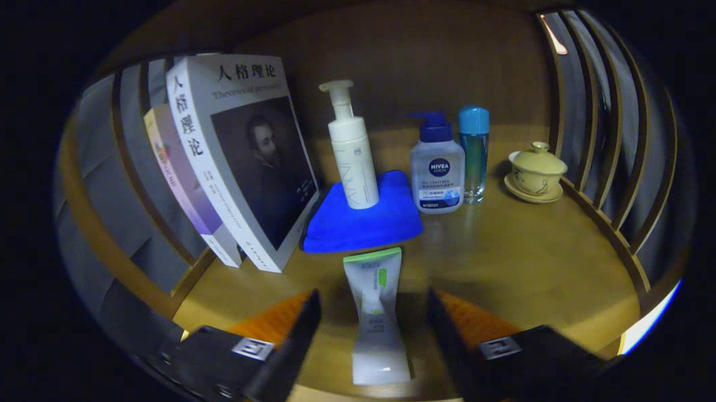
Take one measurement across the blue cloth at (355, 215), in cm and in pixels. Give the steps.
Physical size ≈ 12.4 cm
Opposite edges: (308, 226), (413, 202)
Apparent size = √((413 − 308)² + (226 − 202)²) = 108 px
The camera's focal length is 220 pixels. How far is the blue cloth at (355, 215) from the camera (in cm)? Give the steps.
Distance = focal length × physical size / apparent size = 220 × 12.4 / 108 = 25.3 cm
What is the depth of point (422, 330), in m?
0.14
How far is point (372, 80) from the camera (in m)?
0.27
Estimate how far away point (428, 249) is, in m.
0.22
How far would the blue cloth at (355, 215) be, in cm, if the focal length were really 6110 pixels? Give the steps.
Distance = focal length × physical size / apparent size = 6110 × 12.4 / 108 = 701.5 cm
